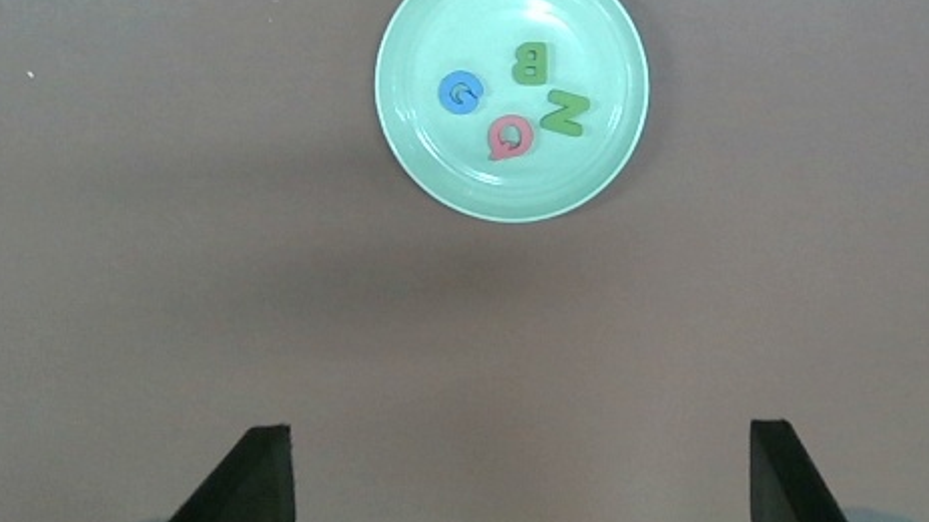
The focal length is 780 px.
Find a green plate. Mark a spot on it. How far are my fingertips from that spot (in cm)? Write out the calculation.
Where the fingertips would meet: pixel (521, 436), depth ≈ 16.4 cm
Green plate: pixel (512, 69), depth ≈ 58.1 cm
Ahead = object depth - fingertip depth = 58.1 - 16.4 = 41.7 cm
Right of the fingertips ≈ -3.4 cm
Down from the fingertips ≈ -12.3 cm
Distance = sqrt(ahead^2 + right^2 + down^2) = sqrt(41.7^2 + (-3.4)^2 + (-12.3)^2) = 43.6 cm
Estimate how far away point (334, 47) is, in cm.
58.5
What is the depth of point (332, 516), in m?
0.652
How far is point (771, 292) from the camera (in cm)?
60.9
